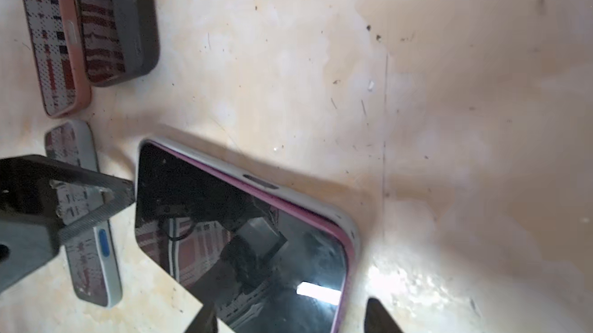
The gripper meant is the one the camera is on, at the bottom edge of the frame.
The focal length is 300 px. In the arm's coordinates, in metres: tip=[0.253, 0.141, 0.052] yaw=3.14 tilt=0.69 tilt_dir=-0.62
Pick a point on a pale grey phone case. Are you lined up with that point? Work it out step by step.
Pale grey phone case: at (350, 226)
Going straight down, the gripper lands at: (329, 277)
Gap right in the picture ≈ 0.004 m
Gap up in the picture ≈ 0.017 m
Picture right, in the arm's axes = (cos(yaw), sin(yaw)) = (cos(3.14), sin(3.14)) = (-1.000, 0.002)
Picture up, in the arm's axes = (-sin(yaw), cos(yaw)) = (-0.002, -1.000)
Move = gap right * picture right + gap up * picture up = 0.004 * (-1.000, 0.002) + 0.017 * (-0.002, -1.000) = (-0.004, -0.017) m
Goal = tip + move = (0.253, 0.141) + (-0.004, -0.017) = (0.249, 0.124) m
Distance to move = sqrt((-0.004)^2 + (-0.017)^2) = 0.017 m
Lined up (within 0.02 m)? 0.017 < 0.02, so yes
